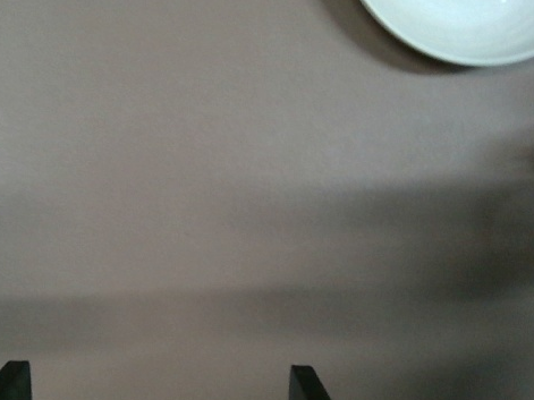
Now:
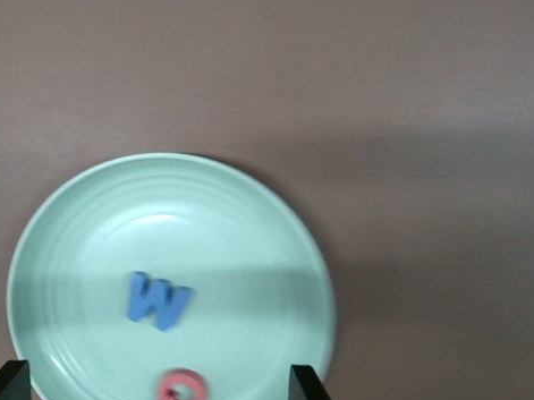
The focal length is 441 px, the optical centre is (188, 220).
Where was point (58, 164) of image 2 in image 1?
out of view
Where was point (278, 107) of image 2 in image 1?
out of view
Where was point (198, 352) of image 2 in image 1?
out of view
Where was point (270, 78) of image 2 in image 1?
out of view
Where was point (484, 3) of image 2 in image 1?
out of view
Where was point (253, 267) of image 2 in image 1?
out of view
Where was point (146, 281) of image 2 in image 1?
out of view
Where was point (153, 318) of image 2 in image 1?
out of view
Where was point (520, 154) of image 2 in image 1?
out of view
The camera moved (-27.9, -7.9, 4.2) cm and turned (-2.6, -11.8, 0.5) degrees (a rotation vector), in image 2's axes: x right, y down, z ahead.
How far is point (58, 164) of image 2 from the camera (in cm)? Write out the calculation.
Match in image 1: out of view, so can't triangulate
Depth by eye ≈ 28.9 cm
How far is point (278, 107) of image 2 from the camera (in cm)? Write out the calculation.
Match in image 1: out of view, so can't triangulate
Depth by eye ≈ 26.6 cm
